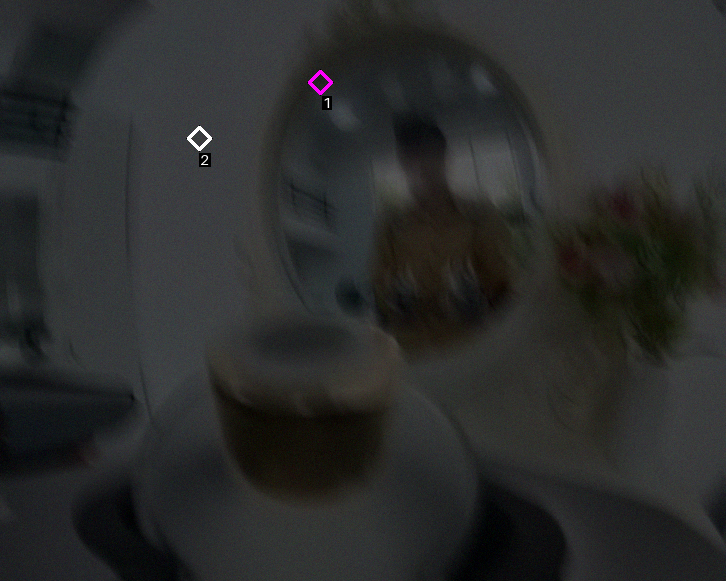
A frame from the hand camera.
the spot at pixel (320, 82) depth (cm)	43.4
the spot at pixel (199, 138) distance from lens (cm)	55.4
